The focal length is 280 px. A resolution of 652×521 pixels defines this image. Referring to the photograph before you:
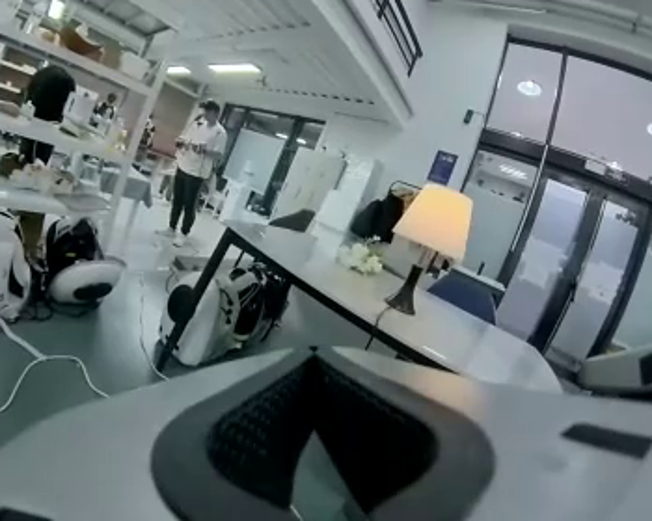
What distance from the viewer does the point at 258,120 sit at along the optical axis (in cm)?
518.0

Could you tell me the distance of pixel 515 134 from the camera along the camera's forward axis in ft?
10.735

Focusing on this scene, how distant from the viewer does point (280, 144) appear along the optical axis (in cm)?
489.2

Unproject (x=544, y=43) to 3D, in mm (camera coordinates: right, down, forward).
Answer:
(3438, -3112, 2939)

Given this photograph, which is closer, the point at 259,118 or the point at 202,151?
the point at 202,151

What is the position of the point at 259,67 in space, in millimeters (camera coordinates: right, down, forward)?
(-886, -2617, 3227)

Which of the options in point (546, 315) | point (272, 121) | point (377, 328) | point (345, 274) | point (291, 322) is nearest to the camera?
point (377, 328)

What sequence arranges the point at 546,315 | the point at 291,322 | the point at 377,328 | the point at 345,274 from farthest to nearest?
the point at 546,315 > the point at 291,322 > the point at 345,274 > the point at 377,328

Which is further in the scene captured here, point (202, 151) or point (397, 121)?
point (397, 121)

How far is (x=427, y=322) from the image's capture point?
787mm

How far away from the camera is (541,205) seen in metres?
3.217

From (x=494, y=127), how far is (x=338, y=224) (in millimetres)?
2637

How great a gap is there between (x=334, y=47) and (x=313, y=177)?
2.016 meters

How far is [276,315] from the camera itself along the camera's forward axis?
1.683 meters

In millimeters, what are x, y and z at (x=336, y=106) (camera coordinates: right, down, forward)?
(203, -2576, 4310)

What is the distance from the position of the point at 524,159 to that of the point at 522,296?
5.997 feet

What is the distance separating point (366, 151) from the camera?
4.075 m

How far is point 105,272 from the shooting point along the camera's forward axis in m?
1.030

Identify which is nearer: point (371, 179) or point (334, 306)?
point (334, 306)

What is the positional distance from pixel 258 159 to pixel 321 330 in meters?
4.050

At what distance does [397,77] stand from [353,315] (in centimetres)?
329.6

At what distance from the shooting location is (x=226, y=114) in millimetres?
5233

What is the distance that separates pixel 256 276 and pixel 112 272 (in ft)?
2.336
